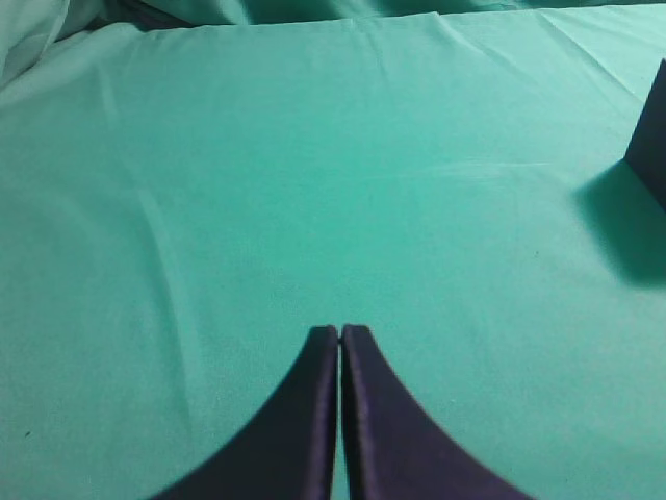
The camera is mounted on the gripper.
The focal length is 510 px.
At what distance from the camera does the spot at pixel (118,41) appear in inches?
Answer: ~22.4 in.
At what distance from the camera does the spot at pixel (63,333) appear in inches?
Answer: ~11.6 in.
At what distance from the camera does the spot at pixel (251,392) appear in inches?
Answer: ~10.2 in.
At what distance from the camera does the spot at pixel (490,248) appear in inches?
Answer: ~12.8 in.
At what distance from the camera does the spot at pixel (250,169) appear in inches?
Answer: ~15.7 in.
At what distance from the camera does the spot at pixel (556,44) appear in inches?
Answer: ~21.1 in.
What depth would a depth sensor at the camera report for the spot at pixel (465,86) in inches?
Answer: ~18.8 in.
